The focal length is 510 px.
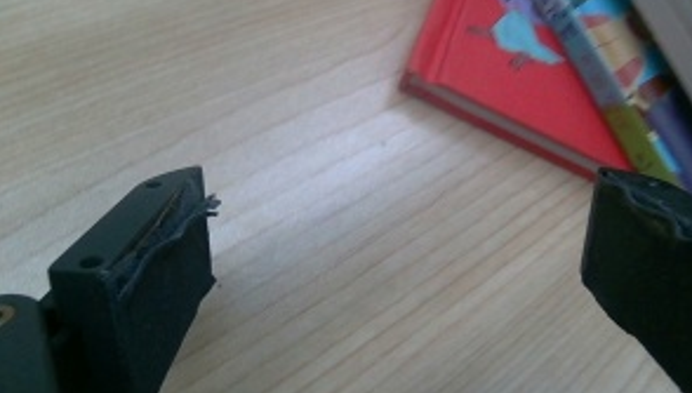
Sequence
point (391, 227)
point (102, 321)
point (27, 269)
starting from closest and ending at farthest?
1. point (102, 321)
2. point (27, 269)
3. point (391, 227)

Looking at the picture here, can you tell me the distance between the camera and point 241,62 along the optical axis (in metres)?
0.14

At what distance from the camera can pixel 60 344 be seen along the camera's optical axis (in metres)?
0.06

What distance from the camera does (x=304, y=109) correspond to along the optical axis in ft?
0.47

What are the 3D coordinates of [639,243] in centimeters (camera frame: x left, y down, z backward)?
(-4.6, 0.7, -8.0)

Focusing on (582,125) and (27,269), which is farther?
(582,125)

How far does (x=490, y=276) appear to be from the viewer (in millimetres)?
137

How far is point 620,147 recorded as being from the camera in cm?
14.7

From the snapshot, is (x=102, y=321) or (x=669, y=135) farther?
(x=669, y=135)

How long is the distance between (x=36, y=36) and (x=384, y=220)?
103mm

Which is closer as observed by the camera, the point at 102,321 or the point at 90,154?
the point at 102,321

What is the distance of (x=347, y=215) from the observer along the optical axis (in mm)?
134

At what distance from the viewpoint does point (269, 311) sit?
12.2 centimetres

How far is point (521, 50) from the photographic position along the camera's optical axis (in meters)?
0.15

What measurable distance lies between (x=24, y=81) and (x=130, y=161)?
34 mm

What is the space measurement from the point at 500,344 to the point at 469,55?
0.08m

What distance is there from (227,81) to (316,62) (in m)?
0.03

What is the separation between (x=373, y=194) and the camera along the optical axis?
0.14 meters

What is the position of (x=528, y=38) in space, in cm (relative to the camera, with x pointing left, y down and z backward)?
(-5.5, -4.8, -15.4)

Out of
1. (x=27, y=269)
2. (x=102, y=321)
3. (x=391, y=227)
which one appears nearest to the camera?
(x=102, y=321)

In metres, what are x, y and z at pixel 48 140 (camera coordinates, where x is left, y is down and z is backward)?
(0.073, -0.014, -0.124)

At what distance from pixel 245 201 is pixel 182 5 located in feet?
0.20

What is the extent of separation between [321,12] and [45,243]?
3.87 inches
